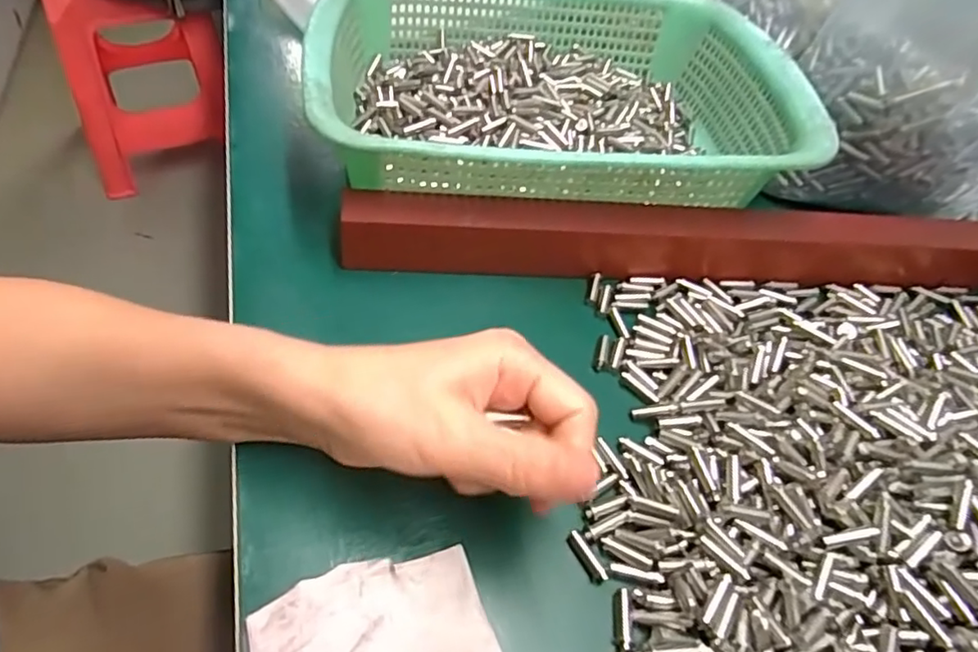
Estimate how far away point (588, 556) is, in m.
0.24
